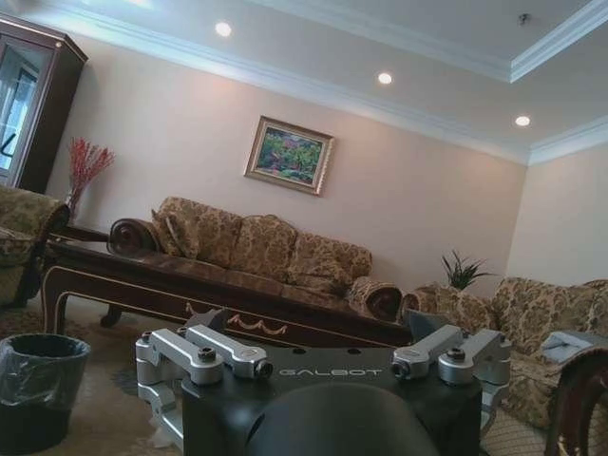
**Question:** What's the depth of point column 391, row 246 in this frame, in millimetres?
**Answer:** roughly 3872 millimetres

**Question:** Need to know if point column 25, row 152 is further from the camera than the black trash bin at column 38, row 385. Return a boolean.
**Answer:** true

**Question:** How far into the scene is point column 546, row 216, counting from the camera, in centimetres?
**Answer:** roughly 364.7 centimetres

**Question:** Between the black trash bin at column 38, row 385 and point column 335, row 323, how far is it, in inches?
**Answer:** roughly 43.6 inches

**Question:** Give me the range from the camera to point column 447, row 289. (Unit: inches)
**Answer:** roughly 101.3 inches

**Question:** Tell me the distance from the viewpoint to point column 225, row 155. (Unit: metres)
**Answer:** roughly 3.742 metres

